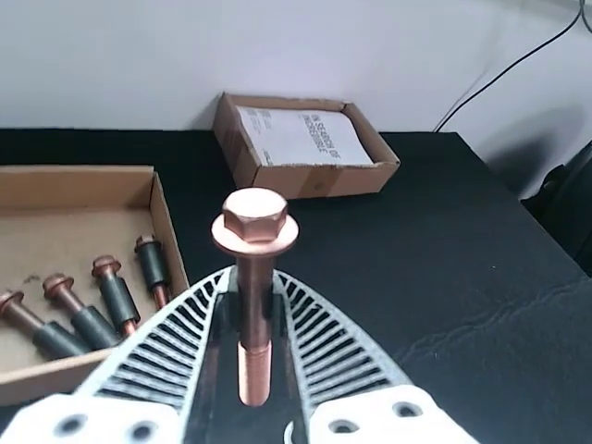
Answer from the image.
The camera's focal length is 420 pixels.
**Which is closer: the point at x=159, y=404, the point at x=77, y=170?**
the point at x=159, y=404

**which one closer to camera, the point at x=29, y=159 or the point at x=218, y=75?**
the point at x=29, y=159

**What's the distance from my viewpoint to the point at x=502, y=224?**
approximately 58.2 centimetres

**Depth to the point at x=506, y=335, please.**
approximately 44.2 centimetres

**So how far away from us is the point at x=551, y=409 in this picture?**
approximately 40.1 centimetres

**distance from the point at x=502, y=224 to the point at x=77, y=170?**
approximately 52.5 centimetres

